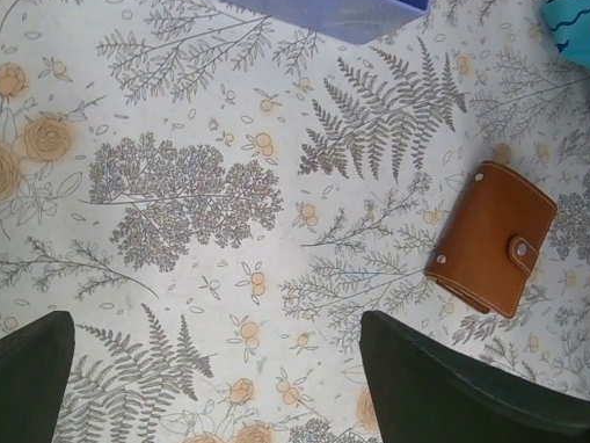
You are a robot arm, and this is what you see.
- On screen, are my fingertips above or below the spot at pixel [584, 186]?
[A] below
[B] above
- A
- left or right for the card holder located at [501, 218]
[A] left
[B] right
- B
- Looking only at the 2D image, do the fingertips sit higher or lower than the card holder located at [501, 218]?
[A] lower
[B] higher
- A
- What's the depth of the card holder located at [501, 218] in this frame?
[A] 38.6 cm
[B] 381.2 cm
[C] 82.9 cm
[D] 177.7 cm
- A
